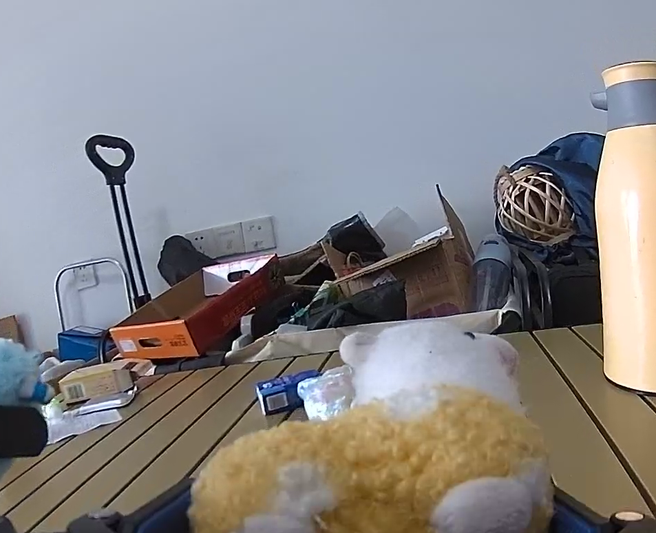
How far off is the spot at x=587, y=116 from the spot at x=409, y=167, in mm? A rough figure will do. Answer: Looks like 494 millimeters.
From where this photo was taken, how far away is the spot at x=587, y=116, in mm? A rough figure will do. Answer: I'd say 1178 millimeters.
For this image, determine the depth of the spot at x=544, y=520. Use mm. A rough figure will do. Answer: Looks like 91 millimeters.
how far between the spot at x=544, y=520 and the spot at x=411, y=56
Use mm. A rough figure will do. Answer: approx 1336 millimeters
